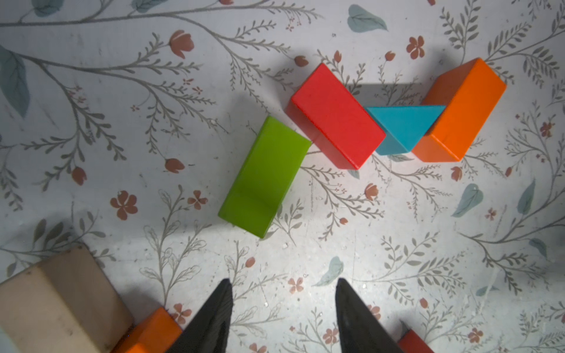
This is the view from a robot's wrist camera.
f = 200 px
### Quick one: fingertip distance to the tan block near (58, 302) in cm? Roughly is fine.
12cm

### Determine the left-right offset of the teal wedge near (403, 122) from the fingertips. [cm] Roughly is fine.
right by 8cm

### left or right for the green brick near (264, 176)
left

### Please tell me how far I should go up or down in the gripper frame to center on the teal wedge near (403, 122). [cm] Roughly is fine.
up by 6cm

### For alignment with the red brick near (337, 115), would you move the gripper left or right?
right

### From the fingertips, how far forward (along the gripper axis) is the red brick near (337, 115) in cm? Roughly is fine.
6cm

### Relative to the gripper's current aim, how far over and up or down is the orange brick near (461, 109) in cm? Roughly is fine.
right by 12cm and up by 7cm

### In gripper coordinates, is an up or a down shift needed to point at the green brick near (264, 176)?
up

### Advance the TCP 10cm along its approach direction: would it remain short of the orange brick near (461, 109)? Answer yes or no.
no

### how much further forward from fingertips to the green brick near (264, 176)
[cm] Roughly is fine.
4cm

